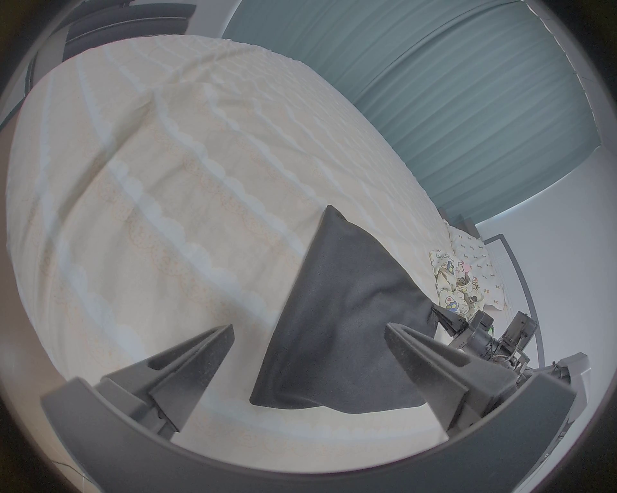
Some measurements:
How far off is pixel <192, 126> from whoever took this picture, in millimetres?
144 mm

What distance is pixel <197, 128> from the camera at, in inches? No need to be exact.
6 in

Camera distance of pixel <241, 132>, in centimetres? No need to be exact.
19 cm

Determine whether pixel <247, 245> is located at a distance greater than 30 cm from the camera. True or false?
false

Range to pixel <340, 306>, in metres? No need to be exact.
0.15 m

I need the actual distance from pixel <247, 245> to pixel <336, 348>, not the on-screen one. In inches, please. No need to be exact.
5 in

